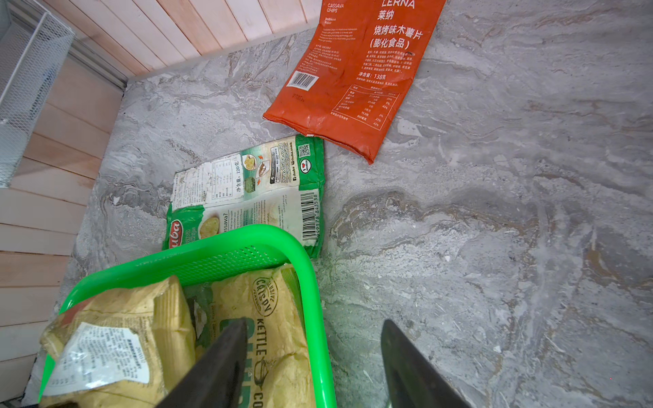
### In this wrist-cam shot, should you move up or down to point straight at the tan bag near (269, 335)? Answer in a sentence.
Pointing the TCP at the tan bag near (269, 335) means moving it in the image down.

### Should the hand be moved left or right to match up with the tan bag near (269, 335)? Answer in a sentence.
To grasp the tan bag near (269, 335), the jaws have to slide left.

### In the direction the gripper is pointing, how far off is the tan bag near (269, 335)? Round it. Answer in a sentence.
The forward offset of the tan bag near (269, 335) from the gripper's fingertips along the gripper's axis is 11 cm.

